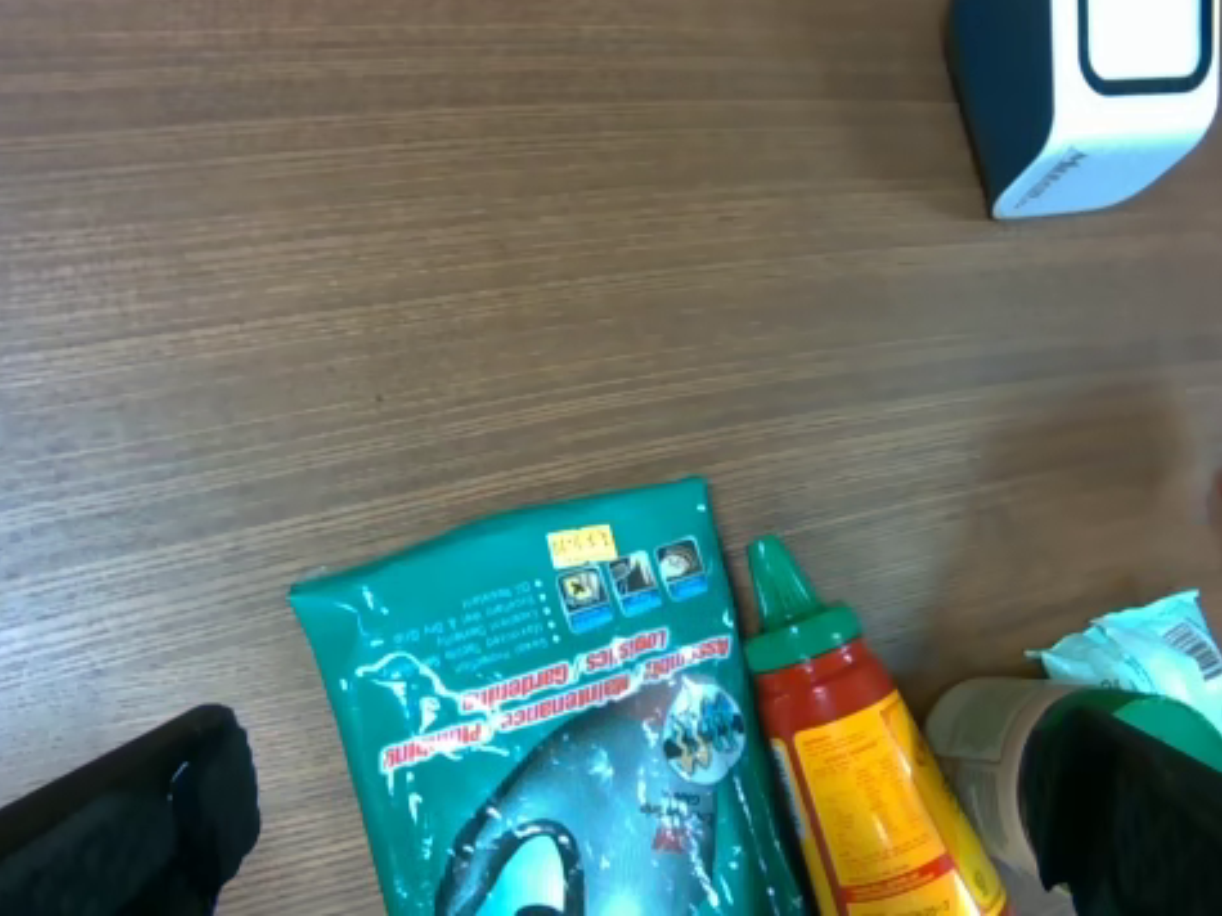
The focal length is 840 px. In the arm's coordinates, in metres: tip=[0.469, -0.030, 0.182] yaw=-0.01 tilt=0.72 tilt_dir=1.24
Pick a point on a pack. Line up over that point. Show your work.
Pack: pixel (528, 649)
Spot straight below the gripper: (498, 678)
Offset right in the image ~ 0.009 m
Offset up in the image ~ 0.009 m
Image right, in the arm's axes = (cos(yaw), sin(yaw)) = (cos(-0.01), sin(-0.01)) = (1.000, -0.010)
Image up, in the arm's axes = (-sin(yaw), cos(yaw)) = (0.010, 1.000)
Move = offset right * image right + offset up * image up = 0.009 * (1.000, -0.010) + 0.009 * (0.010, 1.000) = (0.009, 0.009) m
New position = tip + move = (0.469, -0.030) + (0.009, 0.009) = (0.478, -0.021) m
Distance to move = sqrt(0.009**2 + 0.009**2) = 0.013 m
Lined up to begin with (within 0.02 m)? 0.013 < 0.02, so yes
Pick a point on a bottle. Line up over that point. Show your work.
Bottle: pixel (888, 840)
Spot straight below the gripper: (498, 678)
Offset right in the image ~ 0.117 m
Offset up in the image ~ -0.048 m
Image right, in the arm's axes = (cos(yaw), sin(yaw)) = (cos(-0.01), sin(-0.01)) = (1.000, -0.010)
Image up, in the arm's axes = (-sin(yaw), cos(yaw)) = (0.010, 1.000)
Move = offset right * image right + offset up * image up = 0.117 * (1.000, -0.010) + (-0.048) * (0.010, 1.000) = (0.117, -0.049) m
New position = tip + move = (0.469, -0.030) + (0.117, -0.049) = (0.586, -0.079) m
Distance to move = sqrt(0.117**2 + (-0.049)**2) = 0.127 m
Lined up to begin with (within 0.02 m)? 0.127 >= 0.02, so no
